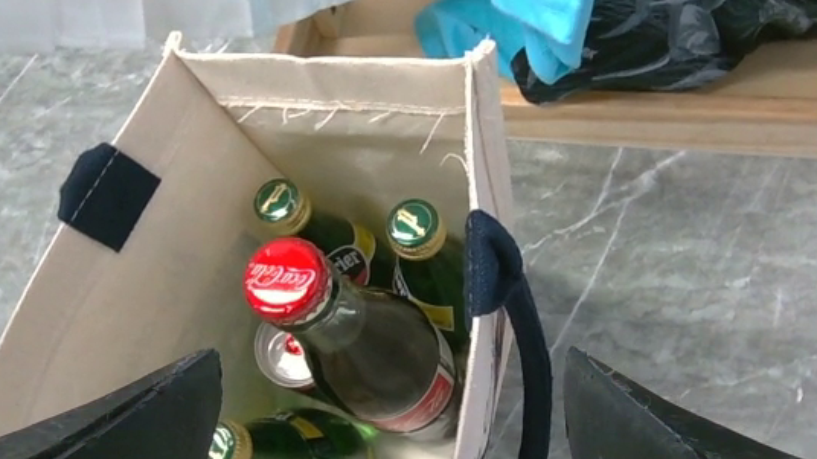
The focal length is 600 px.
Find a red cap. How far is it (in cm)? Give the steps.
Location: (287, 273)
Edge pixels: (244, 280), (331, 280)
Size in pixels = 331 - 244 = 87 px
Physical size ≈ 2.7 cm
Depth = focal length * physical size / size in pixels = 600 * 2.7 / 87 = 18.6 cm
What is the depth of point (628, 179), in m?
0.47
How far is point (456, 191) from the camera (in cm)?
29.0
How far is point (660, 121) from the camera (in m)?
0.44
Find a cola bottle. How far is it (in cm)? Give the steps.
Location: (378, 357)
Edge pixels: (324, 391), (383, 292)
Size in pixels = sqrt((383 - 324)^2 + (391 - 292)^2) = 115 px
Physical size ≈ 5.0 cm
Depth = focal length * physical size / size in pixels = 600 * 5.0 / 115 = 26.1 cm
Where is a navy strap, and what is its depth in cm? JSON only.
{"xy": [497, 281], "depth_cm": 19.9}
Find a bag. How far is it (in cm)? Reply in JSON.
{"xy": [134, 287], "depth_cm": 27.9}
